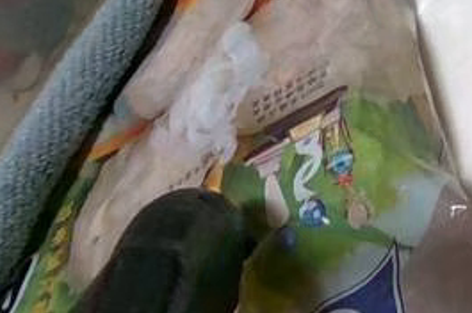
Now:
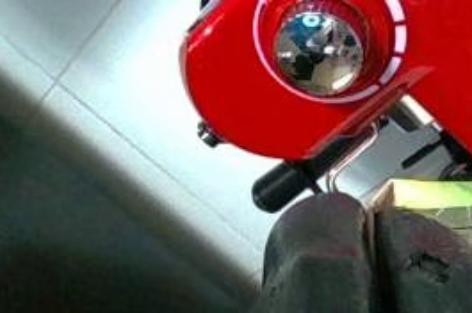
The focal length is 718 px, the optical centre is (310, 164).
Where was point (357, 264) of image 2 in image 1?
on the gripper
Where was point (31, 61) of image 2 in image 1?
out of view
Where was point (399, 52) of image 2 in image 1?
out of view
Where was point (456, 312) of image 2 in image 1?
on the gripper
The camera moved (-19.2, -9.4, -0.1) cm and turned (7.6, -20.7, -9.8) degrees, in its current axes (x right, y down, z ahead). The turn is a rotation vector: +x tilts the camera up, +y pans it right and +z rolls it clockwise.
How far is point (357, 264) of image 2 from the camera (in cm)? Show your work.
Match in image 1: it moves with the camera, so can't triangulate
Estimated depth ≈ 7.4 cm
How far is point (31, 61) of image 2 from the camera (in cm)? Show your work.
Match in image 1: out of view, so can't triangulate
Estimated depth ≈ 65.5 cm
